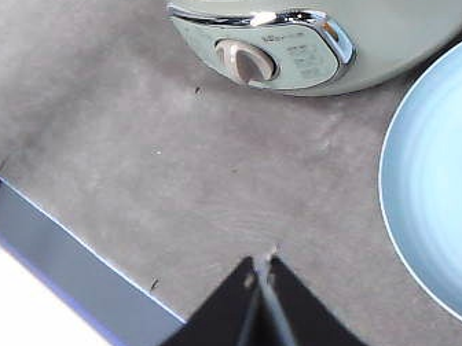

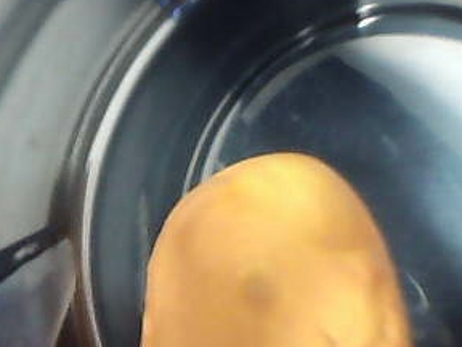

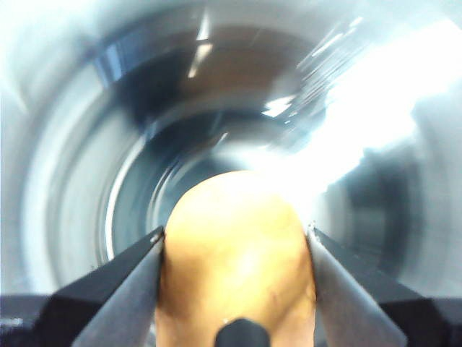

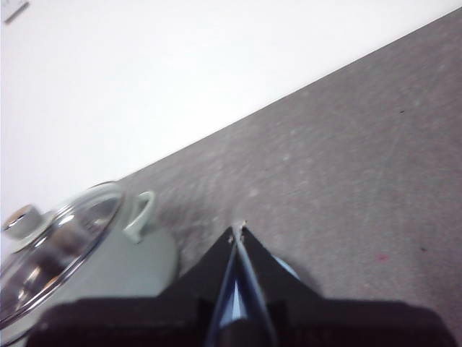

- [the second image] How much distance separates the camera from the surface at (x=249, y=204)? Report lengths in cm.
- The depth at the surface at (x=249, y=204) is 15.1 centimetres.
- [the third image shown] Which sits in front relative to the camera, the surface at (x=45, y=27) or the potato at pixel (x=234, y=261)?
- When the surface at (x=45, y=27) and the potato at pixel (x=234, y=261) are compared by distance to the camera, the closer is the potato at pixel (x=234, y=261).
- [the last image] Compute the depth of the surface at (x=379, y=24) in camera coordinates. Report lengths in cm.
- The surface at (x=379, y=24) sits 67.7 centimetres from the camera.
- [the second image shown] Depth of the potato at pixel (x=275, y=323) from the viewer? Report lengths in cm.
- The camera is separated from the potato at pixel (x=275, y=323) by 14.1 centimetres.
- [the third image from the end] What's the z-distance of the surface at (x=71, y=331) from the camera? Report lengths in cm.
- The surface at (x=71, y=331) is at a depth of 19.2 centimetres.
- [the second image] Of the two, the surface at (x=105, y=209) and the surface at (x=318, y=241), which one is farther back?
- For the surface at (x=105, y=209) versus the surface at (x=318, y=241), the deeper object is the surface at (x=105, y=209).
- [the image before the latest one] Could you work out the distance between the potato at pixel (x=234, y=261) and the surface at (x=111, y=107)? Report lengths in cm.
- Taking depth into account, the potato at pixel (x=234, y=261) and the surface at (x=111, y=107) are 15.3 centimetres apart.
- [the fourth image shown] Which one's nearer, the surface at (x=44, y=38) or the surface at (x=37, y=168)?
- In the comparison between the surface at (x=44, y=38) and the surface at (x=37, y=168), the closer to the camera is the surface at (x=44, y=38).
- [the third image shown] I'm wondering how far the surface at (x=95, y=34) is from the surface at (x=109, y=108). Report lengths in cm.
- In the real scene, the surface at (x=109, y=108) and the surface at (x=95, y=34) are separated by 4.5 centimetres, point to point.
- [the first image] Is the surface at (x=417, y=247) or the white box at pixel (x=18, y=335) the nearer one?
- Comparing the surface at (x=417, y=247) and the white box at pixel (x=18, y=335), the smaller distance from the camera belongs to the surface at (x=417, y=247).
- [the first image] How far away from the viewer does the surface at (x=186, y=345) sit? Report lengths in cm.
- The depth of the surface at (x=186, y=345) is 9.3 centimetres.
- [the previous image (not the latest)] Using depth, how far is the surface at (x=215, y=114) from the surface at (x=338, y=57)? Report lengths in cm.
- The surface at (x=215, y=114) and the surface at (x=338, y=57) sit about 9.8 centimetres from each other.
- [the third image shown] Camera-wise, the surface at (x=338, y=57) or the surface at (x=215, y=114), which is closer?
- Between the surface at (x=338, y=57) and the surface at (x=215, y=114), the one closer to the camera is the surface at (x=338, y=57).
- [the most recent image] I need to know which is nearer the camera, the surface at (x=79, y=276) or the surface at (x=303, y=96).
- Of the surface at (x=79, y=276) and the surface at (x=303, y=96), the camera is closer to the surface at (x=79, y=276).
